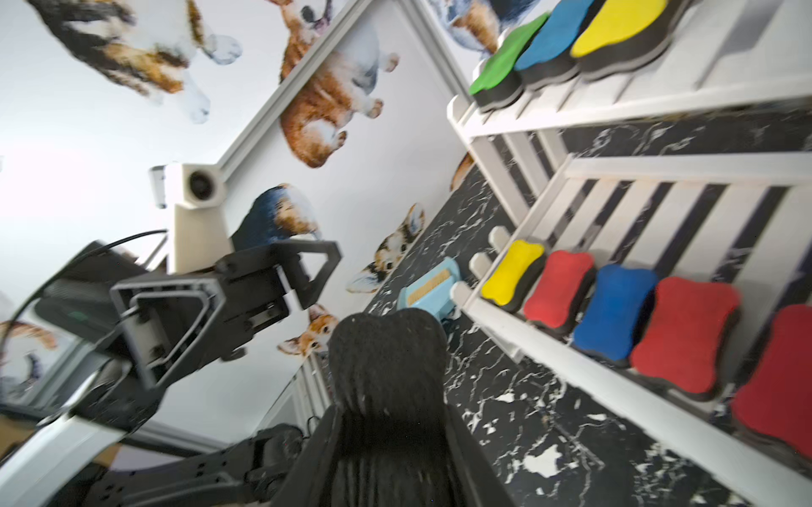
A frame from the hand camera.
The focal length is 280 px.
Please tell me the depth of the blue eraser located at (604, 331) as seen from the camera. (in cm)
20.7
